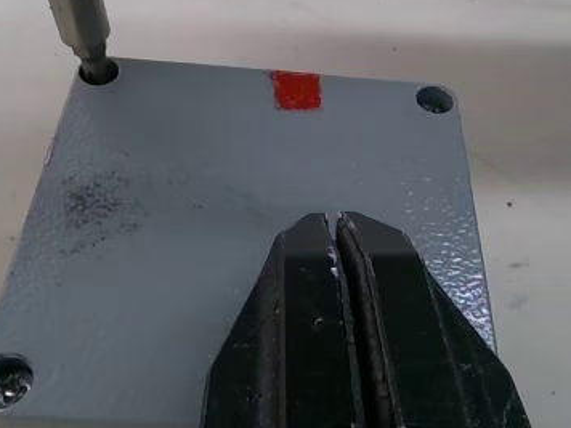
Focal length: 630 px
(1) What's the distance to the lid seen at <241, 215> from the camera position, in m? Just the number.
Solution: 0.106
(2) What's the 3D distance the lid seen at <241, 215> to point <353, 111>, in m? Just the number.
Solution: 0.032
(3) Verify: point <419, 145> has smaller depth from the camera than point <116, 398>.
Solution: No.
